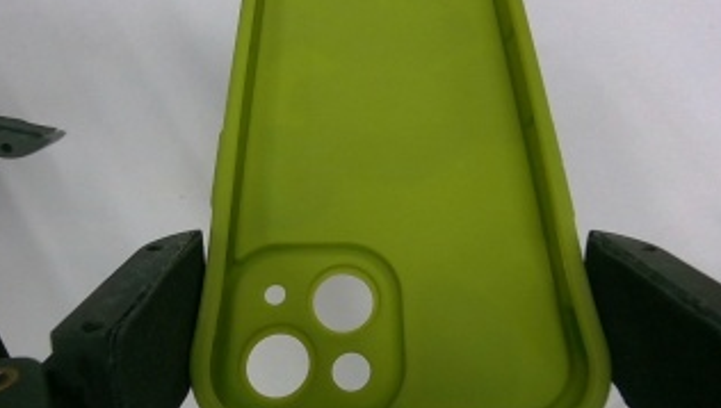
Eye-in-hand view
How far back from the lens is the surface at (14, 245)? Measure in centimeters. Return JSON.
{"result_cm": 26.2}
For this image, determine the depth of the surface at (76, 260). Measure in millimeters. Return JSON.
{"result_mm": 262}
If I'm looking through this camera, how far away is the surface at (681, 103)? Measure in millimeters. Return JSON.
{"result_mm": 304}
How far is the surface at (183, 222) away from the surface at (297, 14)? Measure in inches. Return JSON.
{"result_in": 6.7}
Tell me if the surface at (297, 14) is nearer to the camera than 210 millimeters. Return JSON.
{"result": true}
